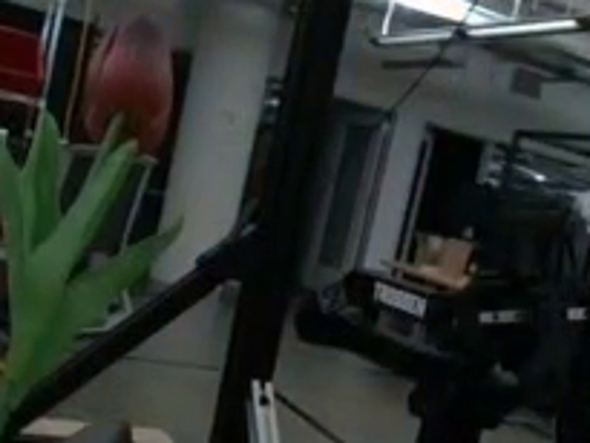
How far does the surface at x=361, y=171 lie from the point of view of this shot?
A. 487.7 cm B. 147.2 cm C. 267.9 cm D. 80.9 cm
A

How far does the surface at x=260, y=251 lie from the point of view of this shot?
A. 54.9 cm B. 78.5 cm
B

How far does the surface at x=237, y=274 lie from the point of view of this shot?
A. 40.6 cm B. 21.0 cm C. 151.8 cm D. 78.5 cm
D

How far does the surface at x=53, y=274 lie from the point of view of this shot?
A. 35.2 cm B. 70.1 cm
A

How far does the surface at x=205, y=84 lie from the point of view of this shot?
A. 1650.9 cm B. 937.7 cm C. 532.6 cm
C

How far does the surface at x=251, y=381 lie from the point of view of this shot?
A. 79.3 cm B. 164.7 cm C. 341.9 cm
A

